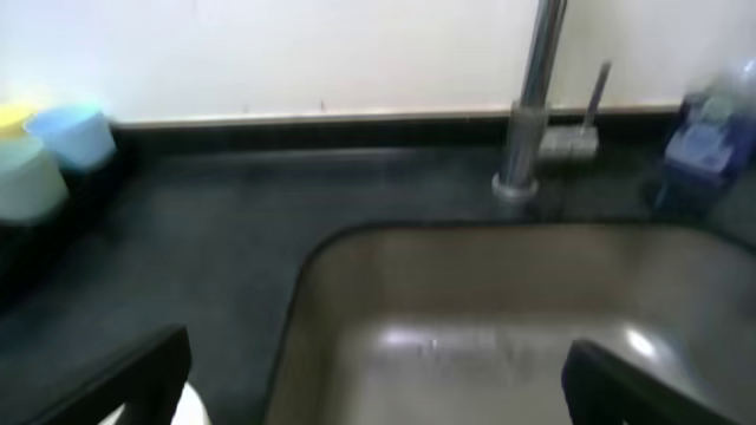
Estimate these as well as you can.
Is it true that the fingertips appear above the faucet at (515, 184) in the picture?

No.

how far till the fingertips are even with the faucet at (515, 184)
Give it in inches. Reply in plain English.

The faucet at (515, 184) lies ahead of the gripper tips, along the gripper axis, by 12.7 inches.

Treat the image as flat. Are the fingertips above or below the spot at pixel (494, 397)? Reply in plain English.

In the image, the fingertips are above the spot at pixel (494, 397).

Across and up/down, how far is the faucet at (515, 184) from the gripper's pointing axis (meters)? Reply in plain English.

In the gripper frame, pointing the fingers straight at the faucet at (515, 184) calls for a shift of 0.147 meters to the right and 0.094 meters down.

